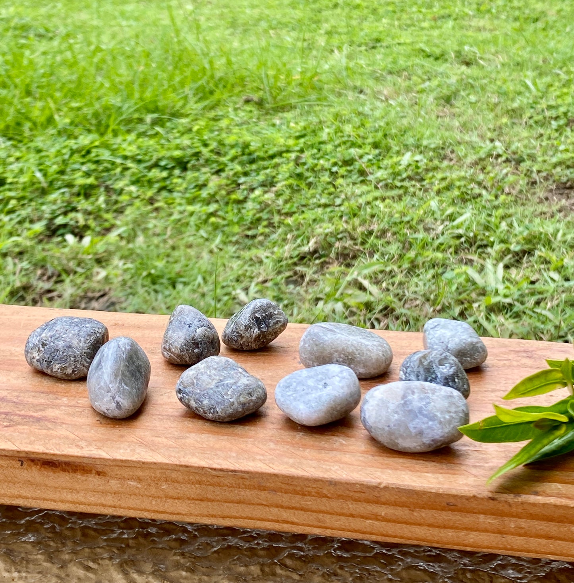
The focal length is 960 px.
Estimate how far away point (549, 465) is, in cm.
34.9
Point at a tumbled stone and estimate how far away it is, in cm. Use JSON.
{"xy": [414, 416], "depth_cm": 35.3}
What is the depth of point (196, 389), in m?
0.38
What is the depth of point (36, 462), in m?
0.37
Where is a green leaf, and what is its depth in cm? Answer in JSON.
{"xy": [499, 431], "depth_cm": 34.2}
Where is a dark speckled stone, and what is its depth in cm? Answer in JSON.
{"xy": [220, 390], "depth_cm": 37.9}
